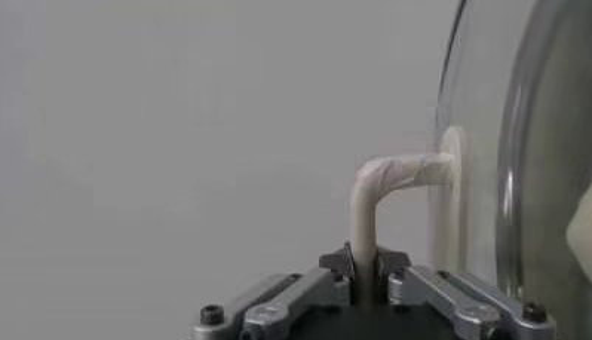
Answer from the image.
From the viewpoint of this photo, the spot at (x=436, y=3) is 21 inches away.
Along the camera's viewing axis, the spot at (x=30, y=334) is 22 inches out.
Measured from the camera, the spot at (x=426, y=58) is 21 inches away.
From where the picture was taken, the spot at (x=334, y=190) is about 21 inches away.
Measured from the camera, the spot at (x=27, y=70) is 22 inches away.
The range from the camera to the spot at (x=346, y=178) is 21 inches.
